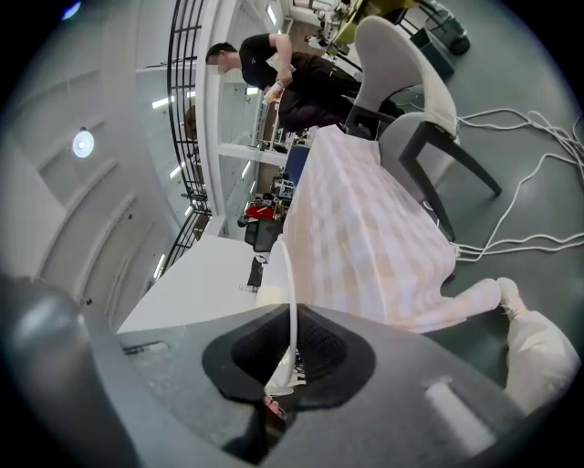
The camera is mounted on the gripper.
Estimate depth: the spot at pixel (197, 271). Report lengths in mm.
1855 mm

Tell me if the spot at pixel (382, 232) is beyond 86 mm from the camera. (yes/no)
yes

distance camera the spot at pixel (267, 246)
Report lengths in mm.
1818 mm

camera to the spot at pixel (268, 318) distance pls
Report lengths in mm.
78 mm

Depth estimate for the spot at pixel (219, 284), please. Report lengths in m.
1.842 m

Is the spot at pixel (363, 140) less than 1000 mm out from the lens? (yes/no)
yes

